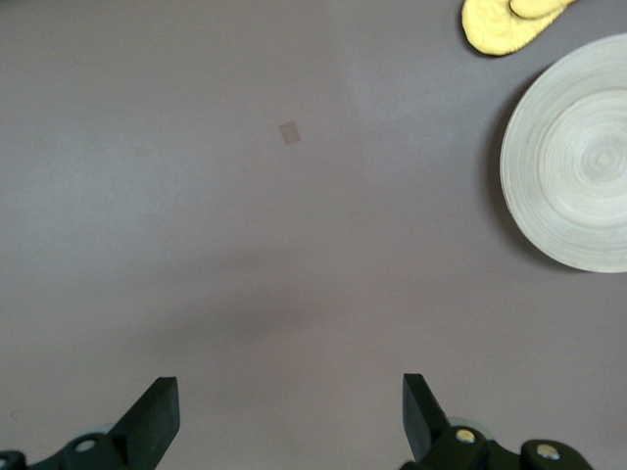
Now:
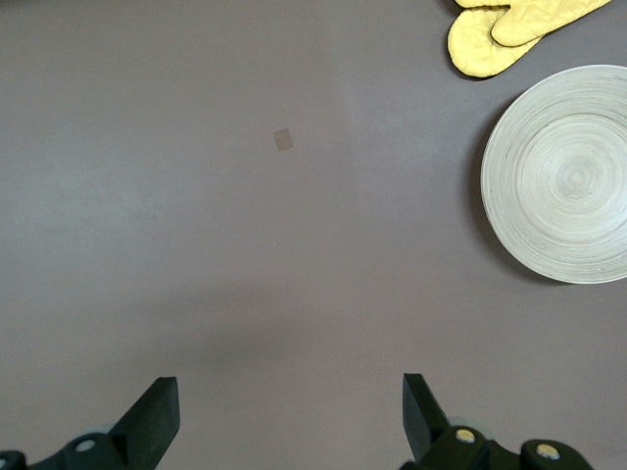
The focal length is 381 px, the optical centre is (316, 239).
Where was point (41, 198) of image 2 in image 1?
[48, 204]
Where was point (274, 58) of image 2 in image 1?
[276, 45]
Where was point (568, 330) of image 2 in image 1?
[593, 318]
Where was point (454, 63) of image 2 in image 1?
[469, 40]
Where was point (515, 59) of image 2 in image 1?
[537, 32]
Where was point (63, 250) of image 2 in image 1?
[74, 255]
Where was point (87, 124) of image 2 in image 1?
[87, 126]
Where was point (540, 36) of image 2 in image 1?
[565, 5]
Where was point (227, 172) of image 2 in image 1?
[234, 170]
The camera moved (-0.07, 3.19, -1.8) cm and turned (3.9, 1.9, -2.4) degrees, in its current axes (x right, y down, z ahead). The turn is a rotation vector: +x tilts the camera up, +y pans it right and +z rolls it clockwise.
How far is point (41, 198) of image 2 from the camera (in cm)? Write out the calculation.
Match in image 1: (48, 204)
Lens distortion: small
With the camera's turn undone = (48, 204) rotated by (-3.9, -1.9, 2.4) degrees = (31, 218)
Parallax in y = 218 − 198 = 20 px
Pixels from centre = 218 − 239 = -21 px
Depth = (focal length × move down − pixels from centre × move ahead) / parallax = (381 × 3.19 − (-21) × (-1.8)) / 20 = (1215.39 − 37.8) / 20 = 1177.59 / 20 = 58.9 cm
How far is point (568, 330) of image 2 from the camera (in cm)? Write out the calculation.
Match in image 1: (593, 318)
Lens distortion: small
With the camera's turn undone = (593, 318) rotated by (-3.9, -1.9, 2.4) degrees = (575, 355)
Parallax in y = 355 − 330 = 25 px
Pixels from centre = 355 − 239 = 116 px
Depth = (focal length × move down − pixels from centre × move ahead) / parallax = (381 × 3.19 − 116 × (-1.8)) / 25 = (1215.39 − (-208.8)) / 25 = 1424.19 / 25 = 57.0 cm
